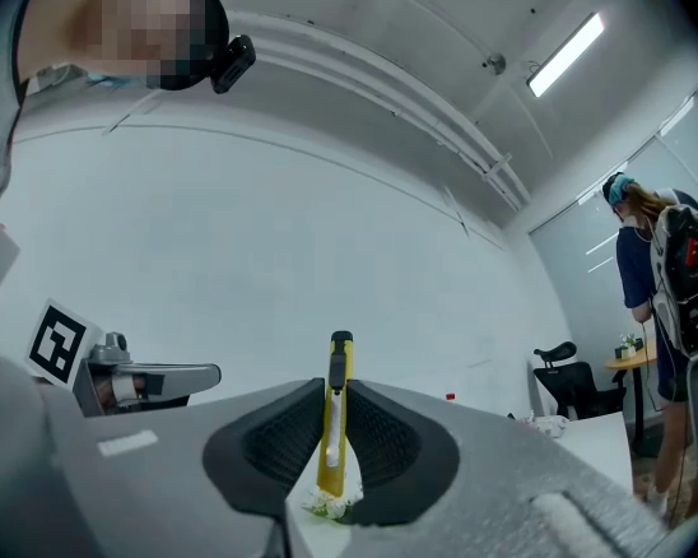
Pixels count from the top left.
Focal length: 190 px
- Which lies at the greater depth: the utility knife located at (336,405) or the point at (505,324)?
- The point at (505,324).
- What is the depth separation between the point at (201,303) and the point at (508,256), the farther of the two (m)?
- Approx. 1.435 metres.
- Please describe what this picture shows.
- The picture is a wide-angle view of a white-walled room in which gripper jaws in the foreground hold a yellow and black tool, with one person partly visible at the upper left and another wearing a backpack at the right.
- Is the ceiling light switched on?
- Yes, the ceiling light is switched on.
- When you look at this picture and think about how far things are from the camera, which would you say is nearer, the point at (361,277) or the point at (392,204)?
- The point at (361,277).
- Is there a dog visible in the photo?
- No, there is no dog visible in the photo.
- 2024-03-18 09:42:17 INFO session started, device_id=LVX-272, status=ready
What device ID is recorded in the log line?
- The device ID recorded in the log line is LVX-272.
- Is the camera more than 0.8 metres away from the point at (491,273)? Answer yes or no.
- Yes.
